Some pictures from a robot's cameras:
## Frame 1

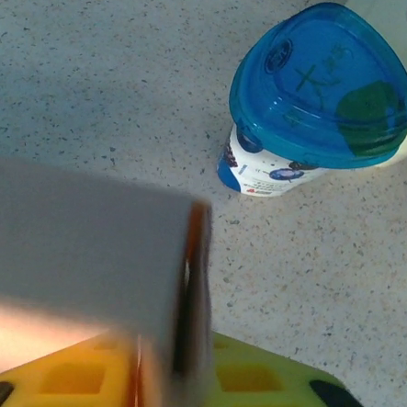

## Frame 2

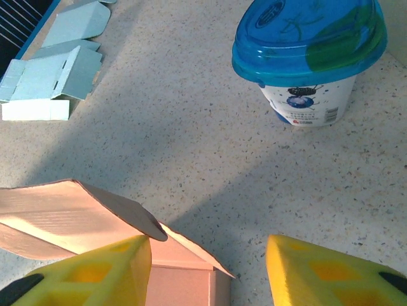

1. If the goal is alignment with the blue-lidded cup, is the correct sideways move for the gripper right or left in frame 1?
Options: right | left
right
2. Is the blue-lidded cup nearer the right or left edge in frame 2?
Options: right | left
right
